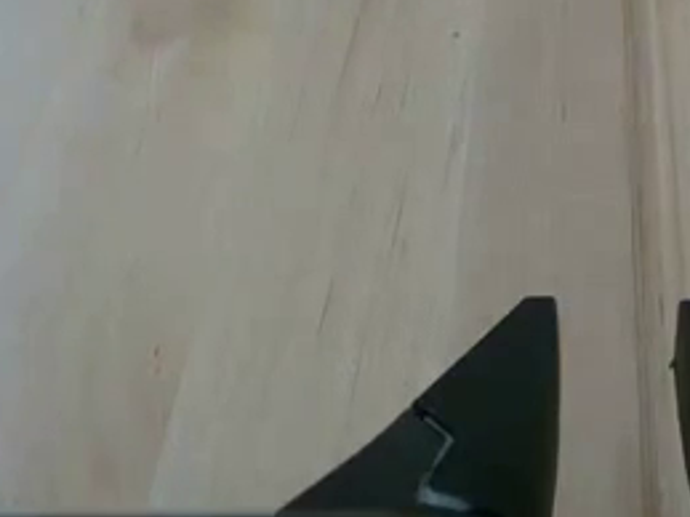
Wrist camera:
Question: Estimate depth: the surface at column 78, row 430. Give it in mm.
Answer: I'd estimate 158 mm.

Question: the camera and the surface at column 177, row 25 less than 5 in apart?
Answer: no

